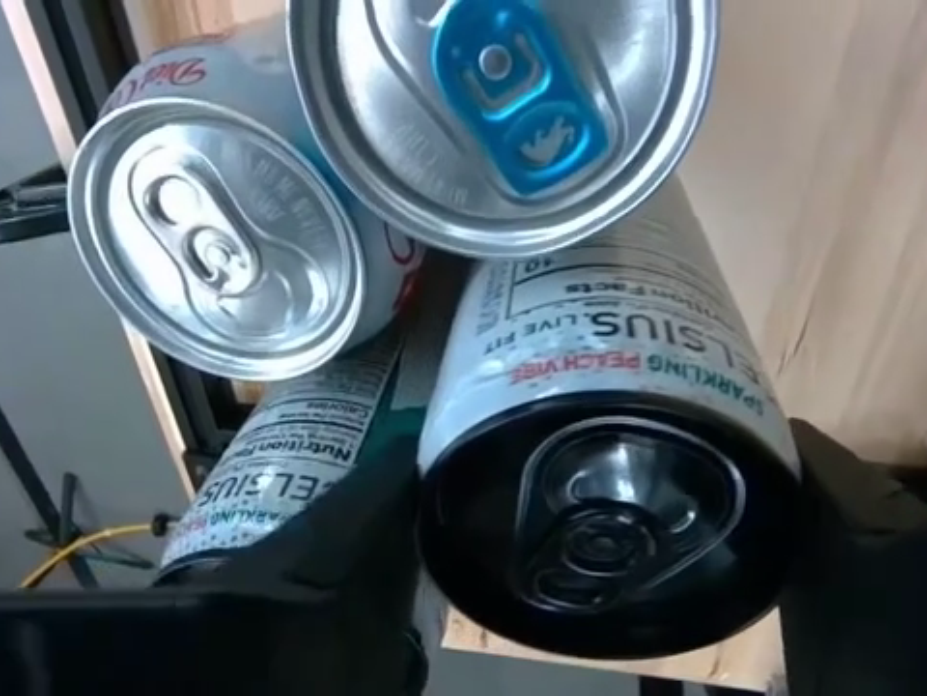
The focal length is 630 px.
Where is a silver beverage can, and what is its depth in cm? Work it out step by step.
Position in the image: (246, 263)
Edges: (139, 66), (318, 366)
Size in the image = √((318 - 139)² + (366 - 66)²) = 349 px
Actual size ≈ 6.0 cm
Distance from the camera = focal length · actual size / size in the image = 630 · 6.0 / 349 = 10.8 cm
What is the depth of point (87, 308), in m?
1.381
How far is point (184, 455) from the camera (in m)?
0.298
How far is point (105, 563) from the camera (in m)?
1.949
